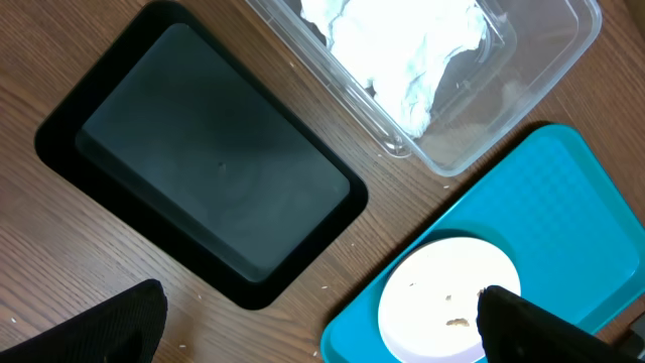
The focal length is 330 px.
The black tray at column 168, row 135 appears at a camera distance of 0.333 metres.
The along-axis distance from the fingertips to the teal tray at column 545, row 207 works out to 0.289 metres.
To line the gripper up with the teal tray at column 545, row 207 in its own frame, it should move 0.283 metres to the right and 0.139 metres down.
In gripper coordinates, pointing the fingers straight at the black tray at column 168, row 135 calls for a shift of 0.159 metres to the left and 0.031 metres down.
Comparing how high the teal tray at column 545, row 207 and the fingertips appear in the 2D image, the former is higher.
